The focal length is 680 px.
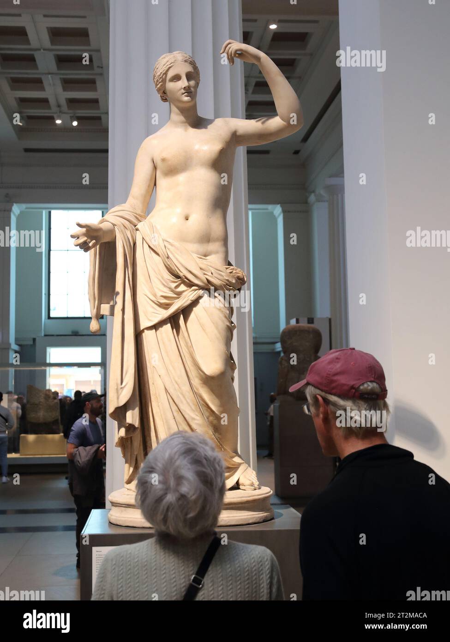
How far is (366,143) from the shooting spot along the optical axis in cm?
401

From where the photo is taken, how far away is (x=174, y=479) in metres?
1.68

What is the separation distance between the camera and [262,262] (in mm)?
24844

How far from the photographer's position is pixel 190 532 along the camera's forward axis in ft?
5.49

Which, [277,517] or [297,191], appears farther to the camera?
[297,191]

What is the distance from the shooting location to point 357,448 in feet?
6.16

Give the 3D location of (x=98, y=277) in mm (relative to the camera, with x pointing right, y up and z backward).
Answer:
(-686, 234, -3682)

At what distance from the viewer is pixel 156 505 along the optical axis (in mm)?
1678

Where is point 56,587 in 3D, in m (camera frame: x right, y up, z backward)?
(-1.62, -2.56, -6.52)

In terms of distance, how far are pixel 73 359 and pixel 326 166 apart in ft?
38.0

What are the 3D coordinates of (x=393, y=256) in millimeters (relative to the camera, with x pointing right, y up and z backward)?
(923, 356, -3727)

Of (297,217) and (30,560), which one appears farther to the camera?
(297,217)

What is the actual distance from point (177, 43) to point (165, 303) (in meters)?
3.13

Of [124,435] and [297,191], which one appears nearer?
[124,435]

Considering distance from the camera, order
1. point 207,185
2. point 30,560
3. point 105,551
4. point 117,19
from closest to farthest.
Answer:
point 105,551, point 207,185, point 117,19, point 30,560

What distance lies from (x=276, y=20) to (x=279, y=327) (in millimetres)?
11807

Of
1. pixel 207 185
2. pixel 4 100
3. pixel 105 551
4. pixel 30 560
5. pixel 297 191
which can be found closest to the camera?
pixel 105 551

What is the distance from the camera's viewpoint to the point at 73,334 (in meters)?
25.2

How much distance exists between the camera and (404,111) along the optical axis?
381cm

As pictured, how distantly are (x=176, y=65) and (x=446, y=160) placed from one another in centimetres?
159

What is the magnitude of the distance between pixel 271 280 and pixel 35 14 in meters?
14.4

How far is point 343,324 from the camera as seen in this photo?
18.6 metres

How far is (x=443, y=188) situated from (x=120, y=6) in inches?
139
